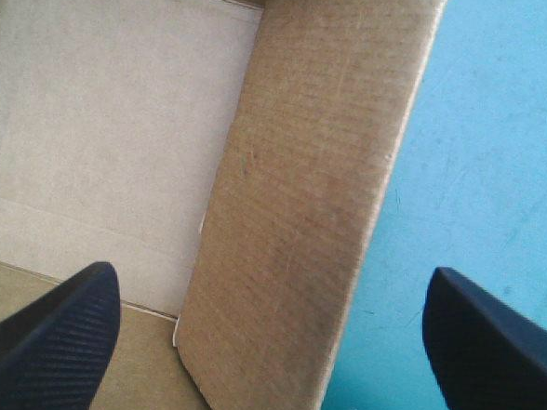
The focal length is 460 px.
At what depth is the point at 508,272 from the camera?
25.2 cm

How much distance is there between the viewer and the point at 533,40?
0.771 ft

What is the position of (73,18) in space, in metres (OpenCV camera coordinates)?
(-0.111, -0.104, 0.249)

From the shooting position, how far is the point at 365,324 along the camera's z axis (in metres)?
0.261

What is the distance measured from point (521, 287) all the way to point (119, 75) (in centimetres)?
24.6

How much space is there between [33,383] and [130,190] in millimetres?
186

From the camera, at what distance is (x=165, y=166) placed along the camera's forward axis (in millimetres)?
257

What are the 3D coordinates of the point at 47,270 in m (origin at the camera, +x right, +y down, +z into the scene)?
(-0.131, 0.037, 0.269)

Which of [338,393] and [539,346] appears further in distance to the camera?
[338,393]

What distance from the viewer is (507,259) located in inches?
9.88

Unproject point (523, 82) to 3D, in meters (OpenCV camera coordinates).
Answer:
(0.129, -0.064, 0.238)

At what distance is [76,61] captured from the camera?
252 mm

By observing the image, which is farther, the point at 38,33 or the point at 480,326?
the point at 38,33

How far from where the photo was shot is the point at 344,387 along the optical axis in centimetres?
26.6

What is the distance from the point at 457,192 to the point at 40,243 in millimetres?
235

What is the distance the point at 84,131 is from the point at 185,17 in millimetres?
86

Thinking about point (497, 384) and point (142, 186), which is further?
point (142, 186)

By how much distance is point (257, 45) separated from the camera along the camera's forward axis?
0.764 feet

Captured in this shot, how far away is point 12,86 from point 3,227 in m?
0.081

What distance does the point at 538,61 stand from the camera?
0.775ft

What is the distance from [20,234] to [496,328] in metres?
0.259
